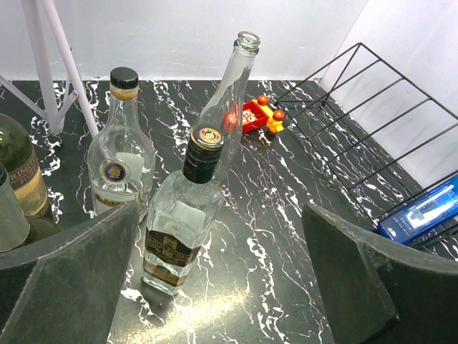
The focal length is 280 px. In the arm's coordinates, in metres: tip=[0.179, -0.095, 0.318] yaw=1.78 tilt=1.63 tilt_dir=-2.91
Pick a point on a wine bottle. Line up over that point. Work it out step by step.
Wine bottle: at (222, 114)
Spot straight below the gripper: (156, 343)
Offset right in the picture ~ 0.029 m
Offset up in the picture ~ 0.246 m
Picture right, in the arm's axes = (cos(yaw), sin(yaw)) = (cos(1.78), sin(1.78)) = (-0.208, 0.978)
Picture up, in the arm's axes = (-sin(yaw), cos(yaw)) = (-0.978, -0.208)
Move = offset right * picture right + offset up * picture up = 0.029 * (-0.208, 0.978) + 0.246 * (-0.978, -0.208) = (-0.247, -0.023) m
Target = tip + move = (0.179, -0.095) + (-0.247, -0.023) = (-0.068, -0.118) m
Length of the move = sqrt((-0.247)**2 + (-0.023)**2) = 0.248 m
Already lined up (within 0.02 m)? 0.248 >= 0.02, so no
